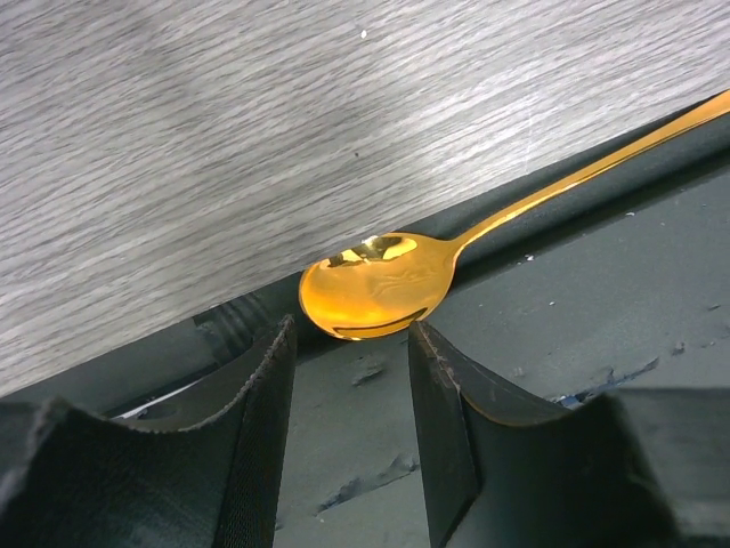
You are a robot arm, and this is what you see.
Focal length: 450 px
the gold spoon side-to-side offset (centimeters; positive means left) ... -1
